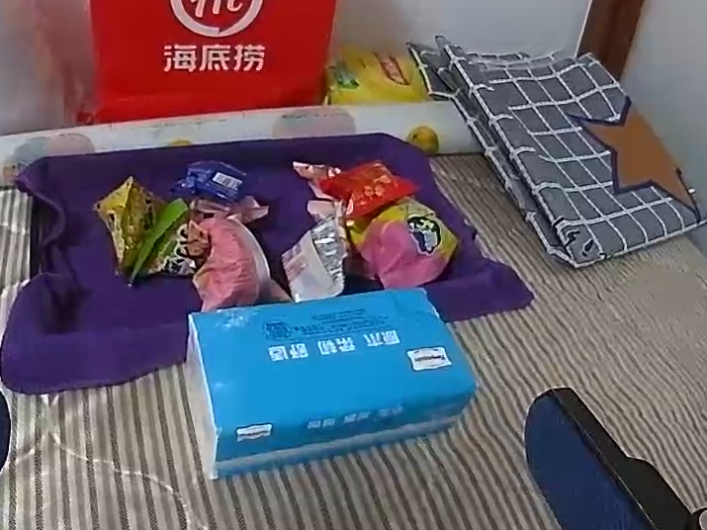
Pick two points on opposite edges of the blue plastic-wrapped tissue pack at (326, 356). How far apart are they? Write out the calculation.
Physical size ~ 9.3 cm
Edge pixels: (316, 300), (344, 452)
Size in the image = sqrt((344 - 316)**2 + (452 - 300)**2) = 155 px
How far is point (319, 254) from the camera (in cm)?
43.2
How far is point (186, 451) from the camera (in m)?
0.34
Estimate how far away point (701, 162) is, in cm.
65.3
